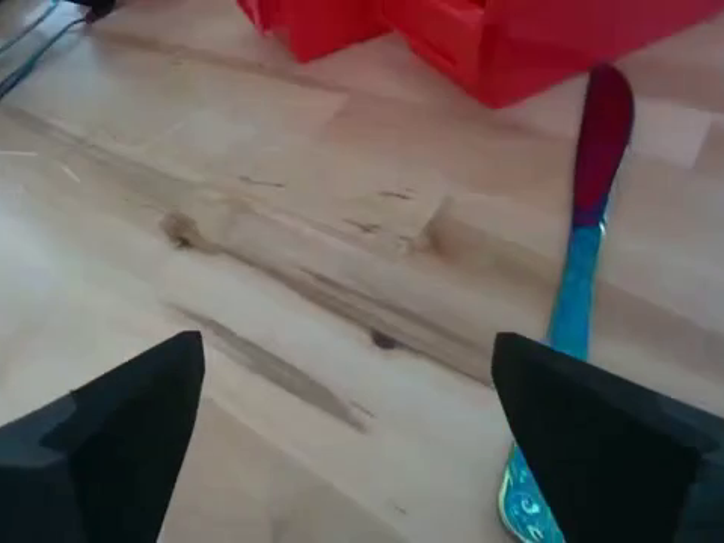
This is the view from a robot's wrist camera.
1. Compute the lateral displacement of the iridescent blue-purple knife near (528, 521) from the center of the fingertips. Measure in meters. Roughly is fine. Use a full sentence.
The side offset from the fingertips to the iridescent blue-purple knife near (528, 521) works out to 0.05 m to the right.
